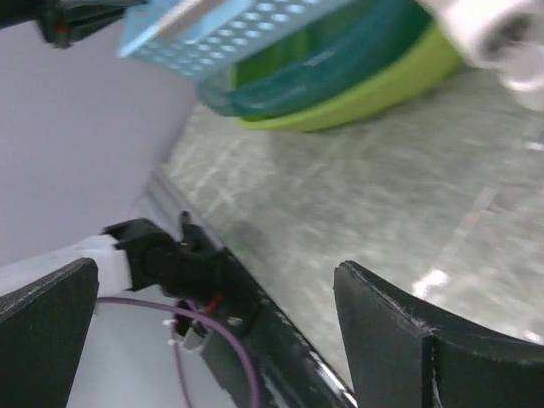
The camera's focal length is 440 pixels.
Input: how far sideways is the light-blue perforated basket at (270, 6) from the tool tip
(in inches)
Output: It's 1.2 in right.
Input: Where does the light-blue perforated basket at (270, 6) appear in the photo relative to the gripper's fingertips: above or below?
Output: In the photo, the light-blue perforated basket at (270, 6) is above the gripper's fingertips.
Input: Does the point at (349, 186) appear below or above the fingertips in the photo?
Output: In the photo, the point at (349, 186) is above the fingertips.
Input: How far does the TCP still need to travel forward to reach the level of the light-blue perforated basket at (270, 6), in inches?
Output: Something like 8.8 in.
